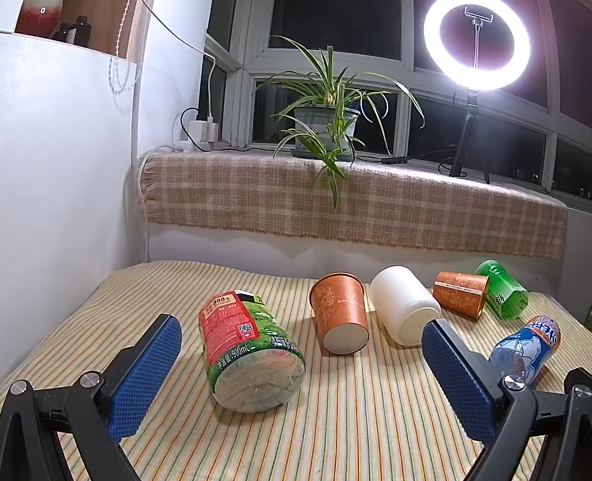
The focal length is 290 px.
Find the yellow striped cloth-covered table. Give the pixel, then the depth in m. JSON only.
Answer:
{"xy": [346, 439], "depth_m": 0.203}

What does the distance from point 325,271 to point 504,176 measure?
48.96 inches

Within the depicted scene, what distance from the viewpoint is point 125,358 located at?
7.4cm

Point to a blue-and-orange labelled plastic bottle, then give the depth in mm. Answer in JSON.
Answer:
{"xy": [528, 347], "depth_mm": 219}

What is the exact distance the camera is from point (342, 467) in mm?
176

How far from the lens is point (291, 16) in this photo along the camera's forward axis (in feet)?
3.39

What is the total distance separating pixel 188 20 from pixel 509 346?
0.91 metres

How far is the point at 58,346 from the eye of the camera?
0.24m

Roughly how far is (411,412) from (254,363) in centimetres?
16.1

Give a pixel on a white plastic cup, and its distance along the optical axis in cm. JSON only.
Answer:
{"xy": [403, 304], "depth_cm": 31.7}

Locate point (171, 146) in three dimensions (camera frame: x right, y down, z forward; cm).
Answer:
(-28.5, -21.3, 59.8)

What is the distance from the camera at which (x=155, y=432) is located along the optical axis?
18.5 centimetres

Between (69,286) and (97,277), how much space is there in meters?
0.08

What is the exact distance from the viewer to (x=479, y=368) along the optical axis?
68mm

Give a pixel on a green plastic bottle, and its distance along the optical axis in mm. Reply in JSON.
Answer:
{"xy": [503, 290], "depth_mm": 382}

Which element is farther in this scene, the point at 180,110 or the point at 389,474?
the point at 180,110

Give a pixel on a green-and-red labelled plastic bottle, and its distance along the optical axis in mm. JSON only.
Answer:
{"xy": [248, 352], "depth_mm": 205}

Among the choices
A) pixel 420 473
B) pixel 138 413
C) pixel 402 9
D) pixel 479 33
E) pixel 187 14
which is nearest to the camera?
pixel 138 413

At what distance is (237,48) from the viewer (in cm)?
103.8

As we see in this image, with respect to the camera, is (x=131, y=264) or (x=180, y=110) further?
(x=180, y=110)

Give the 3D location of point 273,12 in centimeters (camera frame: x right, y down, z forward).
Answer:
(-10.3, -103.2, 102.2)

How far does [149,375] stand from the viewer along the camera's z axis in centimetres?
7.9

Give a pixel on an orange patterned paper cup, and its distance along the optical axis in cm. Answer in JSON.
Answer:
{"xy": [339, 314], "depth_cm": 30.7}
